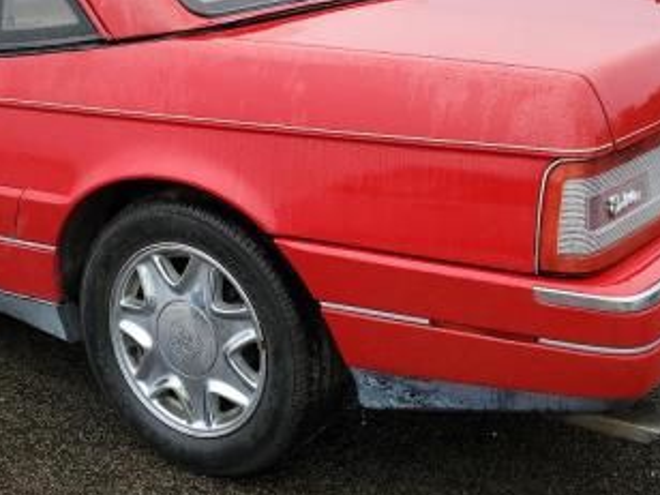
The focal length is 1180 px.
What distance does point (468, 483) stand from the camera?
10.5 ft

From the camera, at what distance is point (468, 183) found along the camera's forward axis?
101 inches

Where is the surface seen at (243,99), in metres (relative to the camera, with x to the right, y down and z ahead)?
(-0.21, -0.35, 2.82)

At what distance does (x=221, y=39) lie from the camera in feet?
9.70

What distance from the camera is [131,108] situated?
2991 millimetres

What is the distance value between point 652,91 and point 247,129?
919 mm

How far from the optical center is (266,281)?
2.88m

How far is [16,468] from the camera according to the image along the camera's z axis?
127 inches

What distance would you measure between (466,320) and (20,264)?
4.51 feet

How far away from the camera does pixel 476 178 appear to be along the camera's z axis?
2.56 m

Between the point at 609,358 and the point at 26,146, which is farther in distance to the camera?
the point at 26,146

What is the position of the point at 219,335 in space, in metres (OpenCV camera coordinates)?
(-0.29, 0.23, 3.06)

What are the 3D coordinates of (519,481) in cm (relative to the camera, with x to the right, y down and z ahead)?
(49, 61, 323)

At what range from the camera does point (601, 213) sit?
2.57 meters

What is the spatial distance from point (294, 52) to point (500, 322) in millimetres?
797

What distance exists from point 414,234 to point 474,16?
0.83 m

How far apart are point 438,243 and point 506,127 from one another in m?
0.29

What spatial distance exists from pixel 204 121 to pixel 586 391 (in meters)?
1.08

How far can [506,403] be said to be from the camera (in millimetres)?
2744

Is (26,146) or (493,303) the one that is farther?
(26,146)
